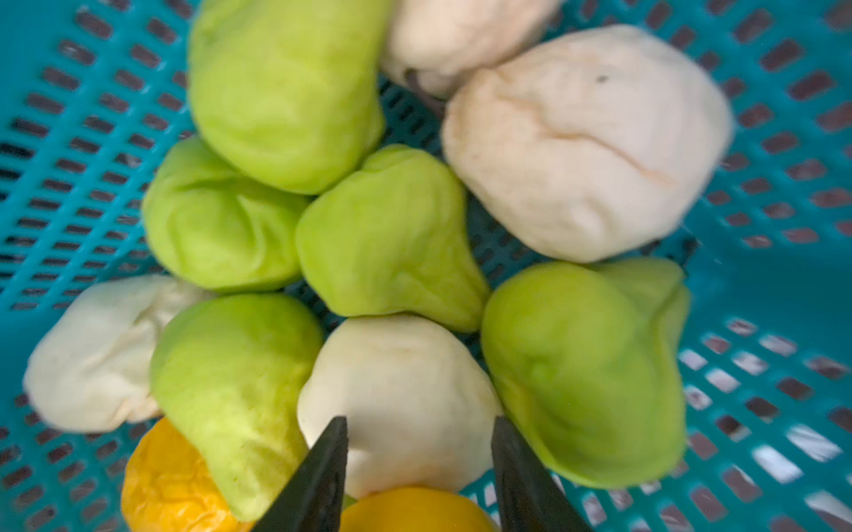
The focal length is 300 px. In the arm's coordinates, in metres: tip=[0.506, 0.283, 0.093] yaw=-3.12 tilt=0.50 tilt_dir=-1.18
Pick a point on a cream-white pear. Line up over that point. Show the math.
Cream-white pear: pixel (396, 390)
Where the gripper would land: (420, 432)
Offset right in the image: about -0.007 m
Offset up in the image: about 0.013 m
Image right, in the arm's axes = (cos(yaw), sin(yaw)) = (cos(-3.12), sin(-3.12)) = (-1.000, -0.022)
Image up, in the arm's axes = (-sin(yaw), cos(yaw)) = (0.022, -1.000)
Move = offset right * image right + offset up * image up = -0.007 * (-1.000, -0.022) + 0.013 * (0.022, -1.000) = (0.007, -0.013) m
Goal = tip + move = (0.506, 0.283) + (0.007, -0.013) = (0.513, 0.270) m
Distance to move = sqrt(0.007^2 + (-0.013)^2) = 0.015 m
Lined up to begin with (within 0.02 m)? 0.015 < 0.02, so yes
